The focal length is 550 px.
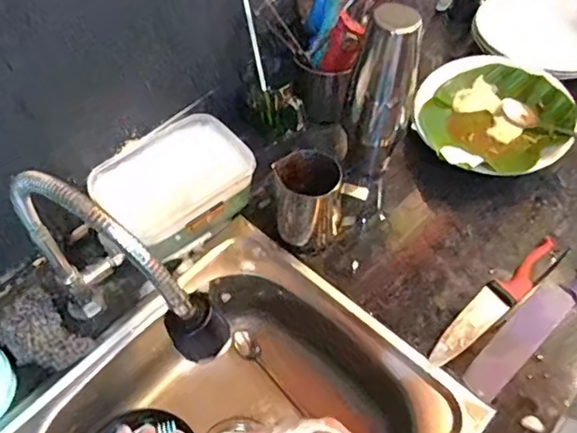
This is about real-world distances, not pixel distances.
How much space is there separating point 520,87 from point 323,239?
1.304ft

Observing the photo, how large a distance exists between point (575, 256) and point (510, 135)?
19.8 cm

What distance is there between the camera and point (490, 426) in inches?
23.73

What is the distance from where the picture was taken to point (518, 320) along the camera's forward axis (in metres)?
0.678

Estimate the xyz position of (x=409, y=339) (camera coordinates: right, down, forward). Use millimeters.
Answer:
(145, 148, 665)

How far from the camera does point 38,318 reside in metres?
0.645

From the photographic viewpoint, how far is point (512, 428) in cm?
60.6

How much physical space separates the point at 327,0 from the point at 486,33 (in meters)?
0.393

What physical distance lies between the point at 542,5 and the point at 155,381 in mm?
865

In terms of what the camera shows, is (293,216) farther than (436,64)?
No

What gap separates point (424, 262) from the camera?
0.729 m

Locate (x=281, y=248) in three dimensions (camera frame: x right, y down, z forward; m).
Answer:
(-0.009, 0.042, 0.736)

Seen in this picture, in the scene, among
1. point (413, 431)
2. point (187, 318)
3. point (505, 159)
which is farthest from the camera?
point (505, 159)

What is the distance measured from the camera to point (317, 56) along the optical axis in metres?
0.818

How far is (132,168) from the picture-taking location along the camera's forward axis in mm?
731

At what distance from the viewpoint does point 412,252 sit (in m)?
0.735

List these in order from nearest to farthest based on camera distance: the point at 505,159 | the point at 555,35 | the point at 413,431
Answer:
the point at 413,431
the point at 505,159
the point at 555,35

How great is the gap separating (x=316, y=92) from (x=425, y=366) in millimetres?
430

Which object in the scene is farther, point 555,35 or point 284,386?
point 555,35

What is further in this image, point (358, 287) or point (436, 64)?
point (436, 64)

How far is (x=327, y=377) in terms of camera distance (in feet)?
2.426

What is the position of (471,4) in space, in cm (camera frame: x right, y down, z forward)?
(34.4, -39.9, 103.9)

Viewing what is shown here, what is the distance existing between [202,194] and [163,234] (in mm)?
80
